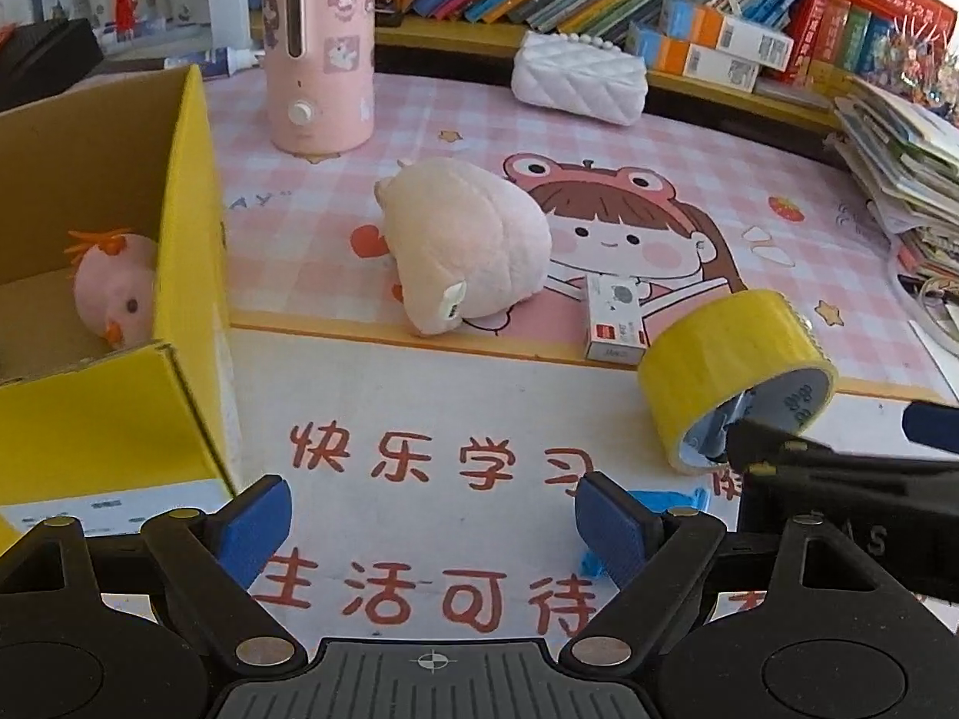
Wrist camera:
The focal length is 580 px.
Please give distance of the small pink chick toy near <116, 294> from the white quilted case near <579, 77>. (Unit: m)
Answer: Straight line: 0.406 m.
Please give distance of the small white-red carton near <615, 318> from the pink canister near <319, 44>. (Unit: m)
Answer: Straight line: 0.264 m.
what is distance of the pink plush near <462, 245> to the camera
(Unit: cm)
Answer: Approximately 25.1 cm.
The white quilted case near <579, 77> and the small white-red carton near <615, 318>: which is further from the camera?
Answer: The farther one is the white quilted case.
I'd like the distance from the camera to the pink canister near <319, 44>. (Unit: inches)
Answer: Its depth is about 13.7 in.
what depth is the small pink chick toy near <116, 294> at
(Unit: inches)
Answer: About 9.5 in.
